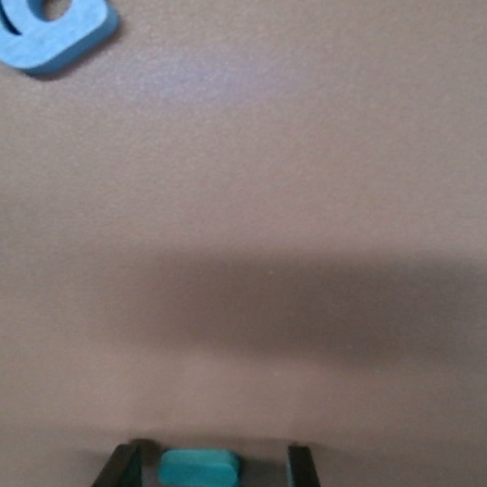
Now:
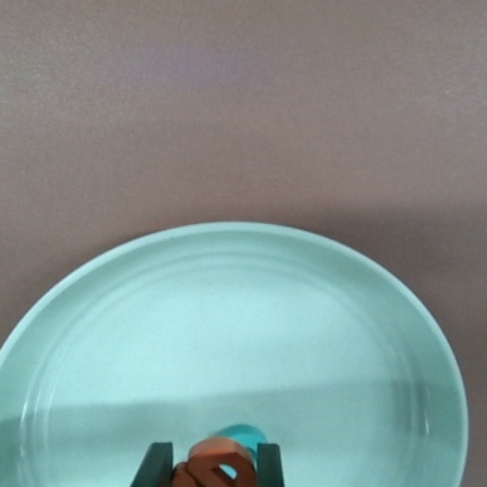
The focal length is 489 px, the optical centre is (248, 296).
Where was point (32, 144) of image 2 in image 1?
out of view
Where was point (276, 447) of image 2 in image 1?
on the gripper
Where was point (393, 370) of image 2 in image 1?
out of view
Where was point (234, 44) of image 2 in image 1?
out of view
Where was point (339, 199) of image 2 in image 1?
out of view
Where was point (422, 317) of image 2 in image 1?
out of view
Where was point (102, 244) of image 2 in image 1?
out of view
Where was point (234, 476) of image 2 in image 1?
moved
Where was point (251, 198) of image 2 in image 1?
out of view
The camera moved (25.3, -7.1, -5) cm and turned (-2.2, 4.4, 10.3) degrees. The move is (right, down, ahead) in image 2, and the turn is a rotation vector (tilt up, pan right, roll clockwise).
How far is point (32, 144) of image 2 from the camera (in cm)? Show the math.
Match in image 1: out of view, so can't triangulate
Depth by eye ~ 18.5 cm
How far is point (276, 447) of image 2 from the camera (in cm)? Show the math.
Match in image 1: it moves with the camera, so can't triangulate
Depth by eye ~ 15.3 cm
